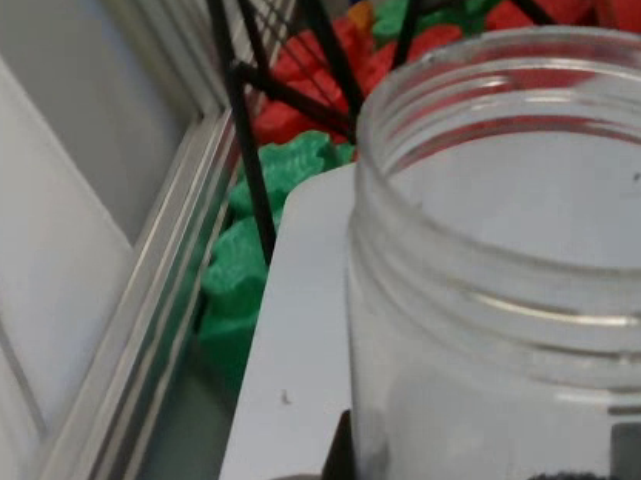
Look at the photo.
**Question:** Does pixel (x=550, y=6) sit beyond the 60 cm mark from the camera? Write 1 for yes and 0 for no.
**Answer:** 1

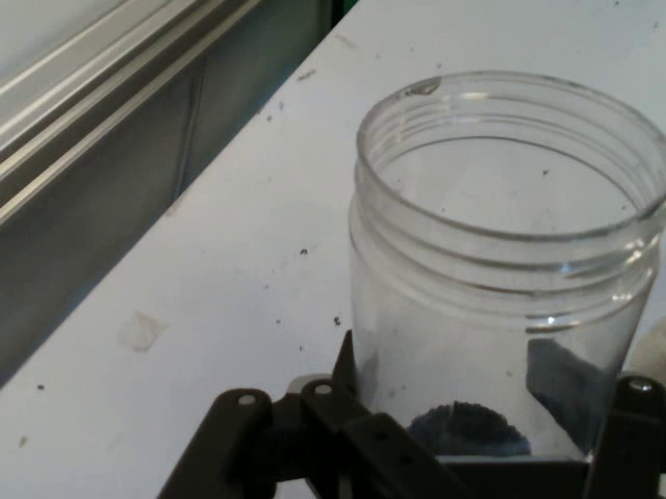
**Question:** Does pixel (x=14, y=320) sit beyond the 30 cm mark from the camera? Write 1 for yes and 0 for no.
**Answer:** 1

